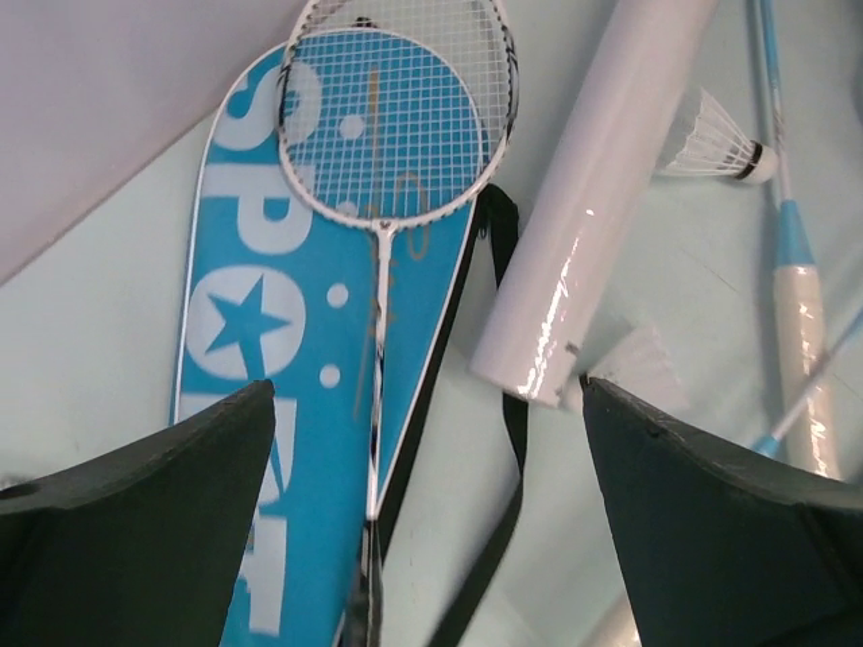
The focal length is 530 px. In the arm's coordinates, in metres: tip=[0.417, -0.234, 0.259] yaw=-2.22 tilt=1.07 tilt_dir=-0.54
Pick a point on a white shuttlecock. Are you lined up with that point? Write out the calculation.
White shuttlecock: pixel (705, 144)
Spot straight below the gripper: (498, 408)
Gap right in the picture ≈ 0.143 m
Gap up in the picture ≈ 0.169 m
Picture right, in the arm's axes = (cos(yaw), sin(yaw)) = (cos(-2.22), sin(-2.22)) = (-0.605, -0.797)
Picture up, in the arm's axes = (-sin(yaw), cos(yaw)) = (0.797, -0.605)
Move = gap right * picture right + gap up * picture up = 0.143 * (-0.605, -0.797) + 0.169 * (0.797, -0.605) = (0.048, -0.216) m
Target = tip + move = (0.417, -0.234) + (0.048, -0.216) = (0.465, -0.450) m
Distance to move = sqrt(0.048^2 + (-0.216)^2) = 0.221 m
Lined up (within 0.02 m)? 0.221 >= 0.02, so no
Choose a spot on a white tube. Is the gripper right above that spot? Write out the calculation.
White tube: pixel (618, 124)
Spot straight below the gripper: (498, 408)
Gap right in the picture ≈ 0.086 m
Gap up in the picture ≈ 0.177 m
Picture right, in the arm's axes = (cos(yaw), sin(yaw)) = (cos(-2.22), sin(-2.22)) = (-0.605, -0.797)
Picture up, in the arm's axes = (-sin(yaw), cos(yaw)) = (0.797, -0.605)
Move = gap right * picture right + gap up * picture up = 0.086 * (-0.605, -0.797) + 0.177 * (0.797, -0.605) = (0.089, -0.176) m
Target = tip + move = (0.417, -0.234) + (0.089, -0.176) = (0.506, -0.410) m
Distance to move = sqrt(0.089^2 + (-0.176)^2) = 0.197 m
Lined up (within 0.02 m)? 0.197 >= 0.02, so no
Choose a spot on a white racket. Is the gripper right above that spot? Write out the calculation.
White racket: pixel (399, 88)
Spot straight below the gripper: (498, 408)
Gap right in the picture ≈ -0.070 m
Gap up in the picture ≈ 0.252 m
Picture right, in the arm's axes = (cos(yaw), sin(yaw)) = (cos(-2.22), sin(-2.22)) = (-0.605, -0.797)
Picture up, in the arm's axes = (-sin(yaw), cos(yaw)) = (0.797, -0.605)
Move = gap right * picture right + gap up * picture up = -0.070 * (-0.605, -0.797) + 0.252 * (0.797, -0.605) = (0.243, -0.097) m
Target = tip + move = (0.417, -0.234) + (0.243, -0.097) = (0.660, -0.331) m
Distance to move = sqrt(0.243^2 + (-0.097)^2) = 0.262 m
Lined up (within 0.02 m)? 0.262 >= 0.02, so no
